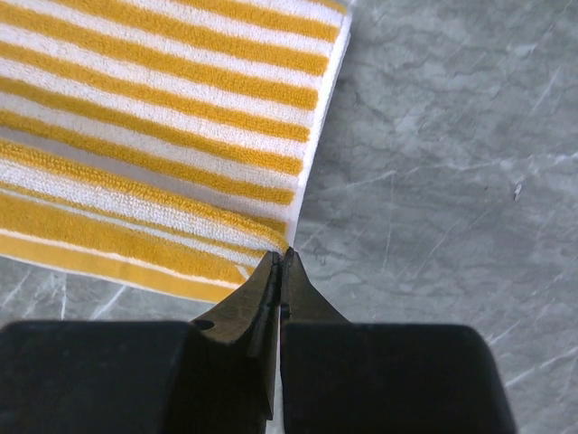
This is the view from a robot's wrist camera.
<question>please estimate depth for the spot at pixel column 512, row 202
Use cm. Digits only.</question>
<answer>23.0</answer>
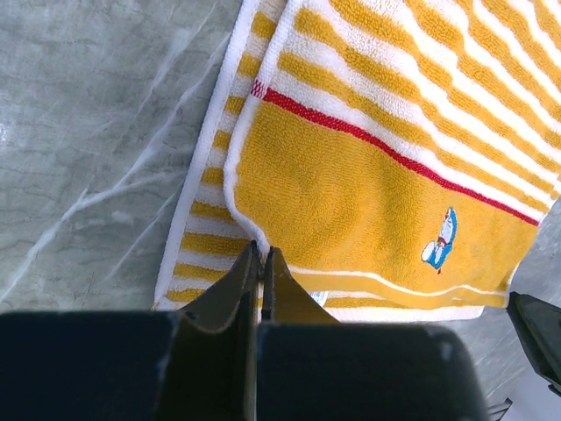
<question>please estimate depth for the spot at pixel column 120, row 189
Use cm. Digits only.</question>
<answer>13.7</answer>
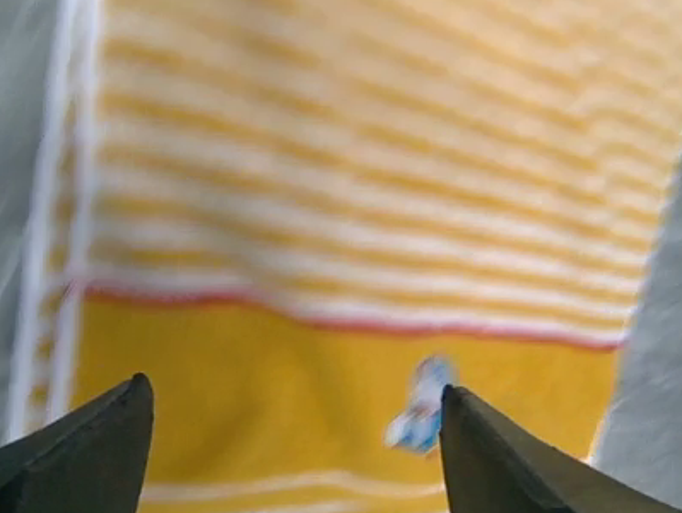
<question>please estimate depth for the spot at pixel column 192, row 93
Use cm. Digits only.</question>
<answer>22.4</answer>
